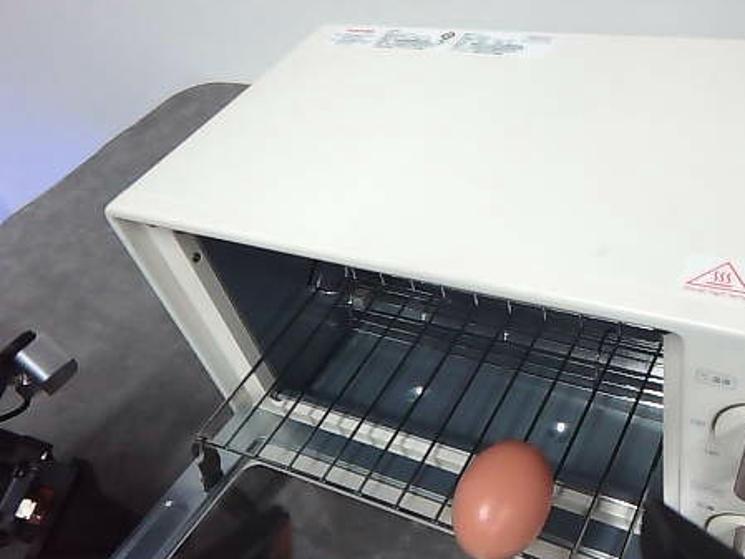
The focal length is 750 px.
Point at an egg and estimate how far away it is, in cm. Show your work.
Location: (501, 506)
Edge pixels: (453, 501), (550, 501)
Span in pixels = 550 − 453 = 97 px
True span ≈ 4.7 cm
Distance from the camera = focal length × true span / span in pixels = 750 × 4.7 / 97 = 36.3 cm
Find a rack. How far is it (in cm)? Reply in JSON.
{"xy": [382, 379], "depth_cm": 52.7}
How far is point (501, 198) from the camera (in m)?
0.326
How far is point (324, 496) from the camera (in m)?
0.484
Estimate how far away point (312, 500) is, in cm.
48.4
